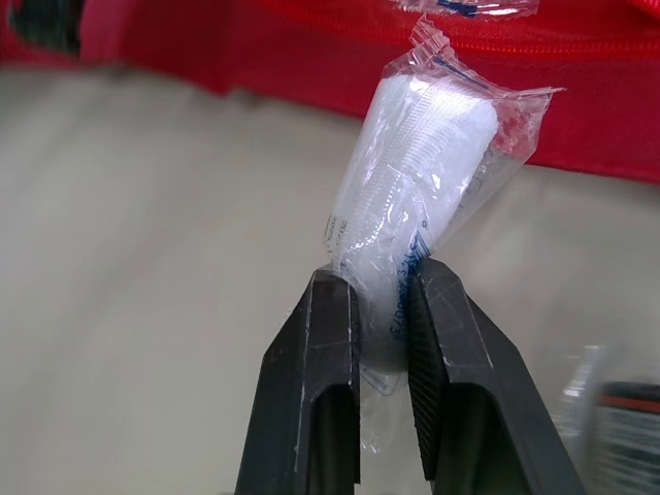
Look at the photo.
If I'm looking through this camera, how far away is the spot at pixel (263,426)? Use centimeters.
about 6 cm
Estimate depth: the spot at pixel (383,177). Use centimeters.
about 8 cm
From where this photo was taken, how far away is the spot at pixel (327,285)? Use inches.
about 3 in
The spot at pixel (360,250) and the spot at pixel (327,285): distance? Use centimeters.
about 1 cm
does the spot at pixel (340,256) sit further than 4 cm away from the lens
yes
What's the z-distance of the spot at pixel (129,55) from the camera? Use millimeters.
about 177 mm
